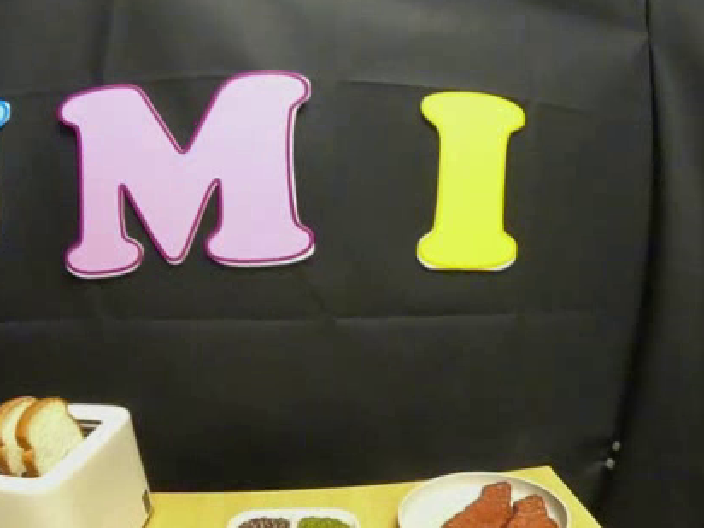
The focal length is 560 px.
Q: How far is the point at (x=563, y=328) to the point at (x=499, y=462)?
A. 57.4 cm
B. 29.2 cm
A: B
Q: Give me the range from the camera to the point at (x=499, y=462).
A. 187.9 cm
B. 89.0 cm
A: B
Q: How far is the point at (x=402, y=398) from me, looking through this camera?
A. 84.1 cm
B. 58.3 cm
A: A
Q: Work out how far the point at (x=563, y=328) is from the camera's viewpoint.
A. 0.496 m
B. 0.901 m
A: B
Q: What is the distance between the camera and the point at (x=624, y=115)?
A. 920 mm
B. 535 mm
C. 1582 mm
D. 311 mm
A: A
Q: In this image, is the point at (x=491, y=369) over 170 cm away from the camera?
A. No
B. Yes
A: A
